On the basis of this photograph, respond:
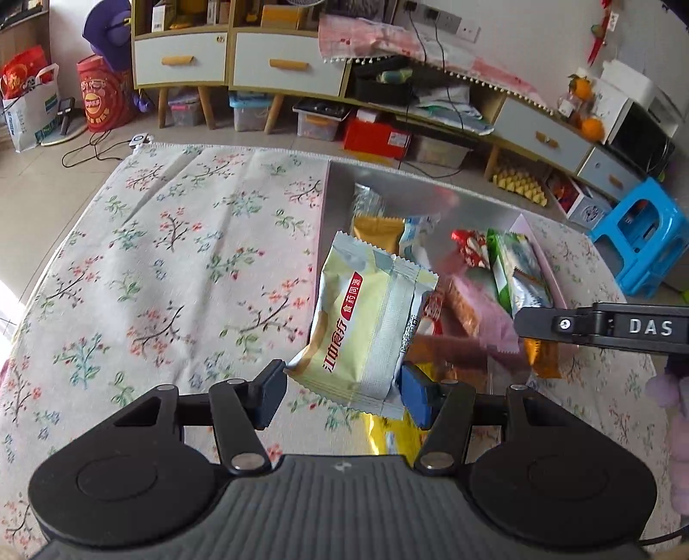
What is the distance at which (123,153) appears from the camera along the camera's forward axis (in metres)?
0.848

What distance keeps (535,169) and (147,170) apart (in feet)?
5.252

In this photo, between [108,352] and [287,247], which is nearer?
[108,352]

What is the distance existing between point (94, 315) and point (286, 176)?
0.254m

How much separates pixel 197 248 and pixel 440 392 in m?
0.243

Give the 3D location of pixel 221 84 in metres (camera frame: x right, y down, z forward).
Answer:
(-0.399, -0.693, 0.848)

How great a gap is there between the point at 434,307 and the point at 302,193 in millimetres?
196

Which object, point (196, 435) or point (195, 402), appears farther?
point (196, 435)

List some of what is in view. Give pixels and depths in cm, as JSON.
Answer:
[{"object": "floral tablecloth", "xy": [172, 267], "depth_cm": 25.0}]

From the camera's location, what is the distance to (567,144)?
0.923 m

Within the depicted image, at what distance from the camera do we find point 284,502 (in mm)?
48

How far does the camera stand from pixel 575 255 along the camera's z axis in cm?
41.2

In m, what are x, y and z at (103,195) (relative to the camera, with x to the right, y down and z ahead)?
(-0.275, -0.113, 0.282)

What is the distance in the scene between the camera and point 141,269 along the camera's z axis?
24.1 cm

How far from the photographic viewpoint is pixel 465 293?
0.248 metres

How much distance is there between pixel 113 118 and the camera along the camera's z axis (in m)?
0.909

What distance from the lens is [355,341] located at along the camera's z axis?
147 millimetres

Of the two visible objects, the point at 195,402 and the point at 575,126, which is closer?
the point at 195,402
